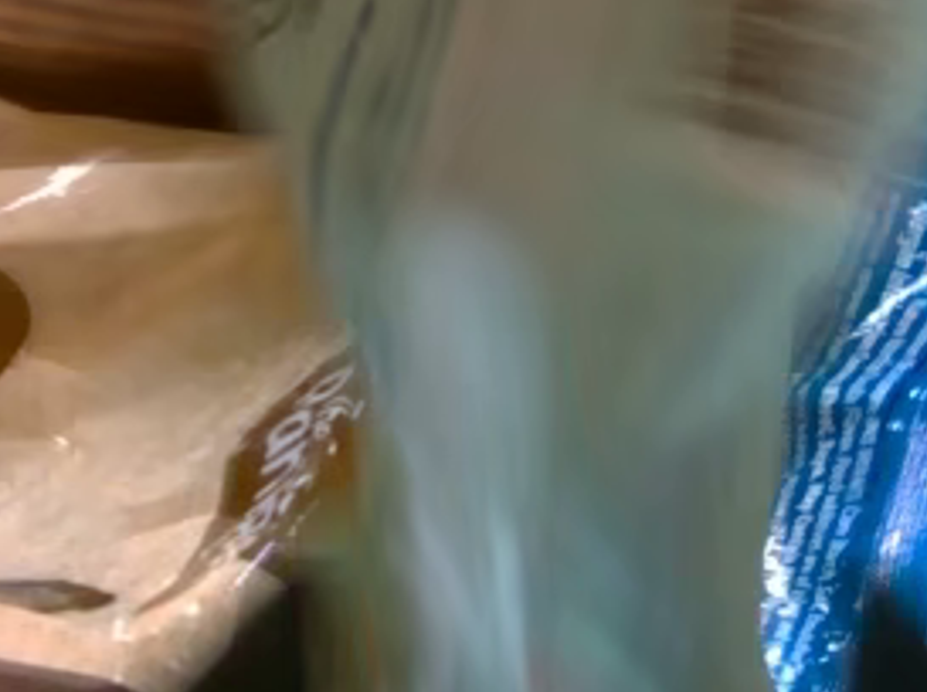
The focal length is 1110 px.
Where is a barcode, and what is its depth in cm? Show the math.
Pixel: (786, 93)
Opposite edges: (728, 7), (884, 44)
Apparent size = √((884 - 728)² + (44 - 7)²) = 160 px
Real size ≈ 1.5 cm
Distance from the camera = focal length · real size / apparent size = 1110 · 1.5 / 160 = 10.4 cm
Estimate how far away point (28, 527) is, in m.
0.125
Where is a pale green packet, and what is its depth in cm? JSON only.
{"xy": [612, 39], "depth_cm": 10.5}
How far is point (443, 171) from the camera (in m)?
0.101
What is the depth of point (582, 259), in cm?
9.9
